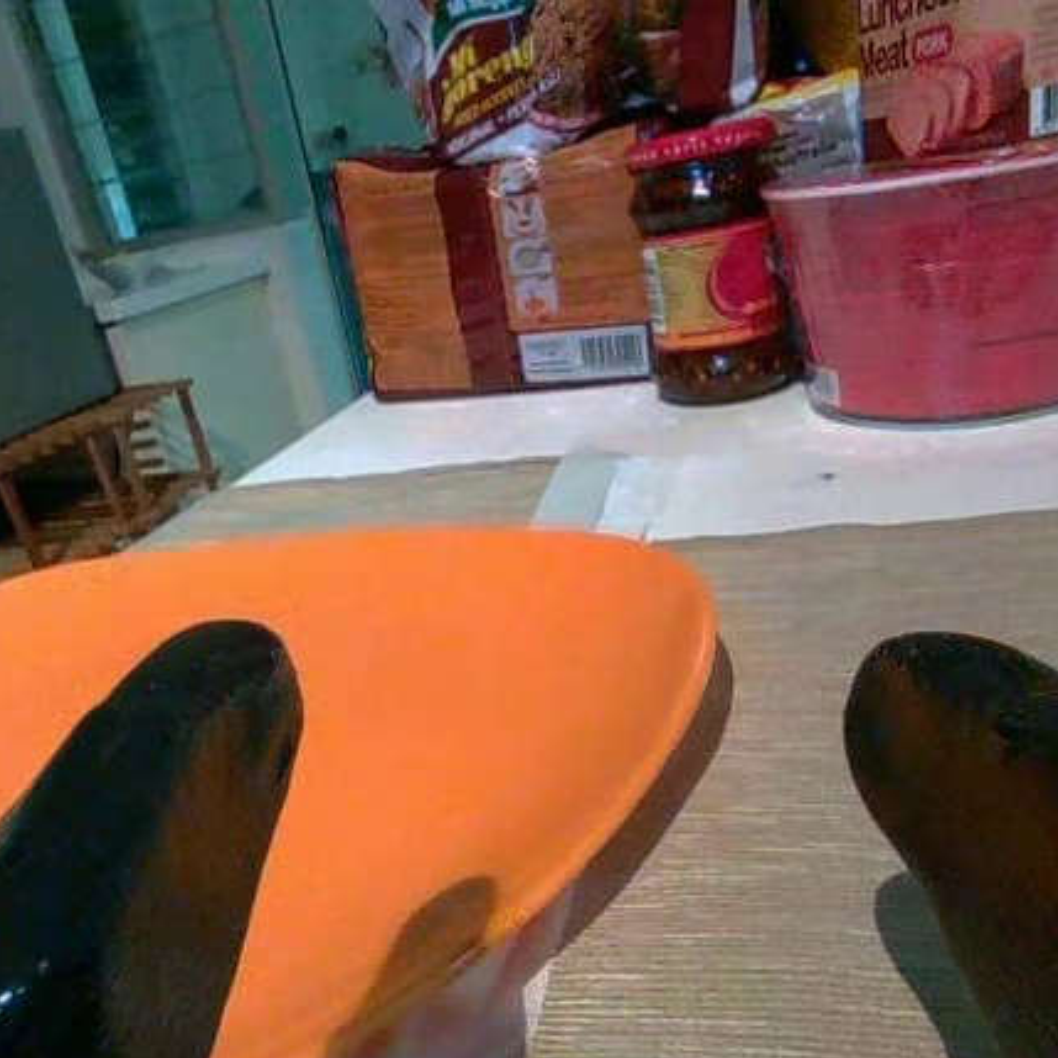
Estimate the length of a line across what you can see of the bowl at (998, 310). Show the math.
True size ≈ 8.8 cm
Endpoints: (970, 156), (1018, 413)
Size in pixels = √((1018 - 970)² + (413 - 156)²) = 261 px
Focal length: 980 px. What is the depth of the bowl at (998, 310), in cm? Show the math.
Depth = focal length · true size / size in pixels = 980 · 8.8 / 261 = 33.0 cm
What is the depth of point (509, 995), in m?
0.145
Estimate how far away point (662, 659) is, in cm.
19.5
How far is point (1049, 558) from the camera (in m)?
0.237
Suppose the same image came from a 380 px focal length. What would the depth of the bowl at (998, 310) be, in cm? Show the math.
Depth = focal length · true size / size in pixels = 380 · 8.8 / 261 = 12.8 cm
